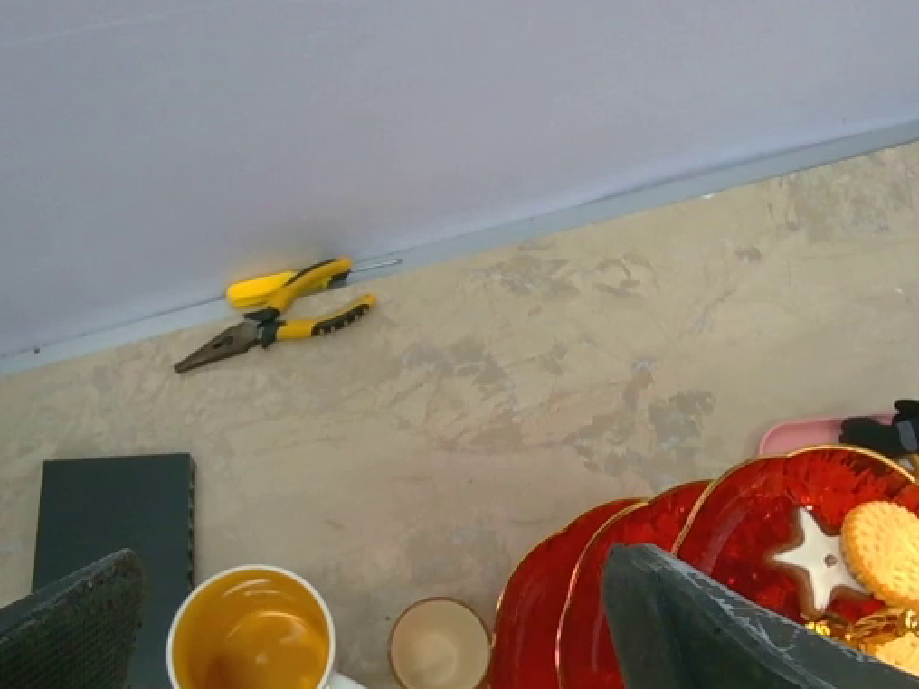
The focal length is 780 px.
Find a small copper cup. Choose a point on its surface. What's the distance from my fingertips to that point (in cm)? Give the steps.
Where the fingertips would meet: pixel (386, 564), depth ~ 14.8 cm
Small copper cup: pixel (440, 648), depth ~ 52.2 cm
Forward = object depth - fingertip depth = 52.2 - 14.8 = 37.4 cm
Right of the fingertips ~ 1.6 cm
Down from the fingertips ~ 12.0 cm
Straight-line distance = sqrt(forward**2 + right**2 + down**2) = sqrt(37.4**2 + 1.6**2 + 12.0**2) = 39.3 cm
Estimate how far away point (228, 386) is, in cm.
59.6
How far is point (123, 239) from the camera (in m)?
0.552
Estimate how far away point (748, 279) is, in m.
0.673
